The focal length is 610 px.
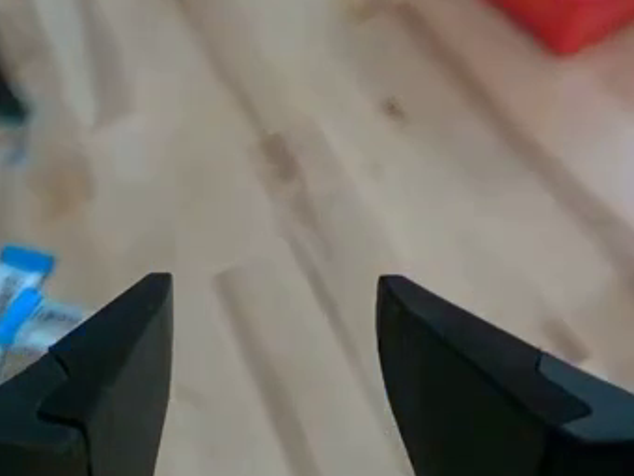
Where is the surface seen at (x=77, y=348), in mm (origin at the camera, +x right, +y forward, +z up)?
(-30, 73, -14)

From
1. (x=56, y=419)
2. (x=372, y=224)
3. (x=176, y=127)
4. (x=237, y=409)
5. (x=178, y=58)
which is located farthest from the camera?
(x=178, y=58)

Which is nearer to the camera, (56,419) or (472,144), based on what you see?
(56,419)

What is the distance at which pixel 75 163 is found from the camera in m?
0.354

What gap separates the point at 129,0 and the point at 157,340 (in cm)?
39.2

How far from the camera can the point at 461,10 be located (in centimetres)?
36.0

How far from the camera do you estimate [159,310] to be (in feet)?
0.289

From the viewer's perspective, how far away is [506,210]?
30.2cm

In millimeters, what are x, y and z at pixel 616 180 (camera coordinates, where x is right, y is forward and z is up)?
(137, 301, 27)

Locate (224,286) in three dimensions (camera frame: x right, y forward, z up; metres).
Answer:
(-0.047, 0.305, -0.024)

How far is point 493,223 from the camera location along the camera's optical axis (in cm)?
30.0

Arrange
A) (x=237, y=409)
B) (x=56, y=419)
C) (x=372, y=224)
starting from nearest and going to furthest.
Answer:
1. (x=56, y=419)
2. (x=237, y=409)
3. (x=372, y=224)

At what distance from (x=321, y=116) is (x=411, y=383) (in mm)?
263

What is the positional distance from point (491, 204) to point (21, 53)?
33.4 cm

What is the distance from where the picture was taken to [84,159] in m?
0.355

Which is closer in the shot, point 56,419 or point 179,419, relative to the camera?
point 56,419

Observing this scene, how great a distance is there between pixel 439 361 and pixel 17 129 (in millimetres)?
369

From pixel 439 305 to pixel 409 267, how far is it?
200 millimetres

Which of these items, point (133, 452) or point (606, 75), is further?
point (606, 75)

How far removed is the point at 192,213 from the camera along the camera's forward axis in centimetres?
32.6

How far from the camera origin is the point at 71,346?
2.90 inches

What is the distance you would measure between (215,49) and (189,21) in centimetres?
3.6

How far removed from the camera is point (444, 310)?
0.094 meters
